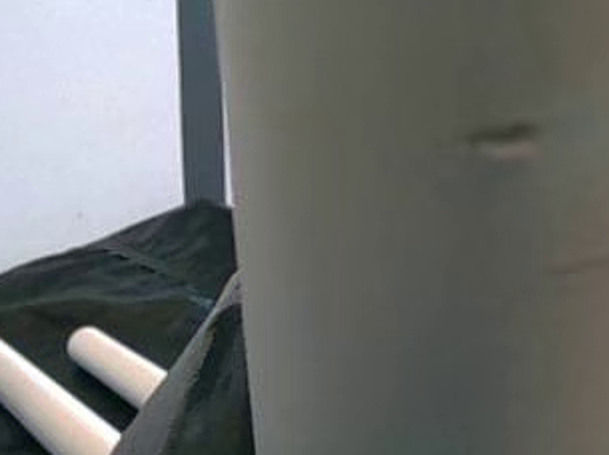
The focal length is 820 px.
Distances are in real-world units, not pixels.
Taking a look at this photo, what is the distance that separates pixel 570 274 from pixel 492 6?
0.019 m

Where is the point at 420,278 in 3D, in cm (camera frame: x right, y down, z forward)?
(0.8, 0.4, 5.7)

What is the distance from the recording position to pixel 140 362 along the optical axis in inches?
23.82

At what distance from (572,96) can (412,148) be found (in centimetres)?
1.1

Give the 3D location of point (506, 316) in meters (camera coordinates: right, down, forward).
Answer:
(0.014, 0.006, 0.056)

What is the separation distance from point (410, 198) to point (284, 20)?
15mm

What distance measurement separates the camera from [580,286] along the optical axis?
0.055 m

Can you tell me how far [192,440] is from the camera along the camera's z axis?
6.4 cm

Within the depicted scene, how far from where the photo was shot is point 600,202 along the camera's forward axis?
0.173 feet

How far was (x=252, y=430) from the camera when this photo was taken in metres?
0.065

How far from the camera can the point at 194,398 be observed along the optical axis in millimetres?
67

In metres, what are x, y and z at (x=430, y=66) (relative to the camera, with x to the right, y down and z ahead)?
(0.008, -0.010, 0.052)

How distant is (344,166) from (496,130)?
0.44 inches

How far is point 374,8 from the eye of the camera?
0.173 ft

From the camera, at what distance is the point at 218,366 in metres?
0.070

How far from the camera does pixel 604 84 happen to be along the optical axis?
50 mm
